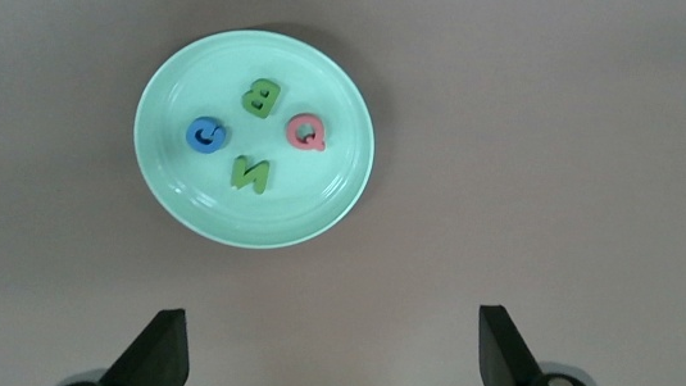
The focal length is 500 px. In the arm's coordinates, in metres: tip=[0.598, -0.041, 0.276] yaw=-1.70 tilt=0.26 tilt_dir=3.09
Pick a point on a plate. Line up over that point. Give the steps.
Plate: pixel (172, 95)
Going straight down, the gripper lands at: (342, 88)
Offset right in the picture ≈ -0.142 m
Offset up in the picture ≈ -0.004 m
Picture right, in the arm's axes = (cos(yaw), sin(yaw)) = (cos(-1.70), sin(-1.70)) = (-0.129, -0.992)
Picture up, in the arm's axes = (-sin(yaw), cos(yaw)) = (0.992, -0.129)
Move = offset right · picture right + offset up · picture up = -0.142 · (-0.129, -0.992) + (-0.004) · (0.992, -0.129) = (0.014, 0.141) m
Goal = tip + move = (0.598, -0.041) + (0.014, 0.141) = (0.612, 0.100) m
Length of the move = √(0.014² + 0.141²) = 0.142 m
Already lined up (within 0.02 m)? 0.142 ≥ 0.02, so no
